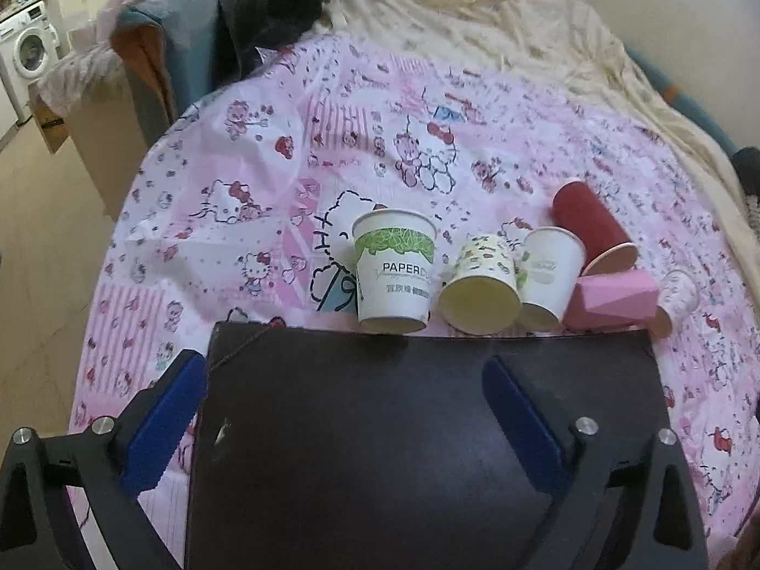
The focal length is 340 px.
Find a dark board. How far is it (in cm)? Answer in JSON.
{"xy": [396, 454], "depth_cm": 21.0}
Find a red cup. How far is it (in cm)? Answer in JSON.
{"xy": [593, 229], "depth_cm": 30.7}
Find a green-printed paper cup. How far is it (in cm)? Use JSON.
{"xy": [394, 271], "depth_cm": 24.0}
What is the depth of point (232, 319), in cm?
26.0
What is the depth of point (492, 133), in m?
0.465
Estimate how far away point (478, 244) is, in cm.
28.1
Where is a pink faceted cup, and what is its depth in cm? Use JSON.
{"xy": [611, 299], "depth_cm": 26.0}
